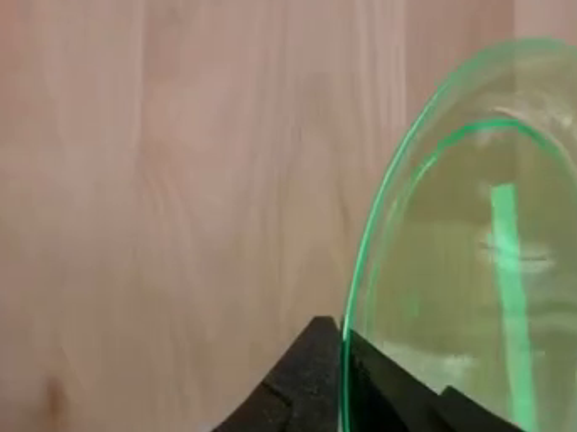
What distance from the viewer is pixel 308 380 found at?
76mm

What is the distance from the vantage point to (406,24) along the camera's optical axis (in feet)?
0.662

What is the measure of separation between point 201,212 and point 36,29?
7.3 centimetres

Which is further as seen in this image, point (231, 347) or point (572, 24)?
point (572, 24)

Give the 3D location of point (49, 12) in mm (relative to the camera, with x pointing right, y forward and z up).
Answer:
(-72, 166, 61)

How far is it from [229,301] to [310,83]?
7.8 centimetres

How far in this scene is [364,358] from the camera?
0.279ft

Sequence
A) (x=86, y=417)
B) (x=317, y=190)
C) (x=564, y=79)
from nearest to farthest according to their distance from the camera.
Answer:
(x=86, y=417)
(x=317, y=190)
(x=564, y=79)

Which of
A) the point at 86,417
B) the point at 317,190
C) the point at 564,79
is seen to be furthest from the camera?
the point at 564,79

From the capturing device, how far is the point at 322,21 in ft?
0.631

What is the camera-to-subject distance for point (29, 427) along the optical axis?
15.1 centimetres

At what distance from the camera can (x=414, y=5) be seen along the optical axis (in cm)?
20.4

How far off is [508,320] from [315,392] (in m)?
0.146

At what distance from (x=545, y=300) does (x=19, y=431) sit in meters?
0.182

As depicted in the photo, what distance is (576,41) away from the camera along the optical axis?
22.4 centimetres

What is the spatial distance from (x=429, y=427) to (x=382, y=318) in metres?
0.123

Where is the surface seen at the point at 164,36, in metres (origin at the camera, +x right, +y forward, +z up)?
(-0.040, 0.175, 0.057)

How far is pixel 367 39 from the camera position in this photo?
0.197m

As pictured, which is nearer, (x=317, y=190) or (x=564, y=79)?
(x=317, y=190)

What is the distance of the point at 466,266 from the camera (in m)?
0.195

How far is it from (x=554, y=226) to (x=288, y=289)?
107mm

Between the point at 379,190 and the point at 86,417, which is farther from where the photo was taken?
the point at 379,190

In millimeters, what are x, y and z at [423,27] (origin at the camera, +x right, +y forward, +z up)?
(49, 204, 69)
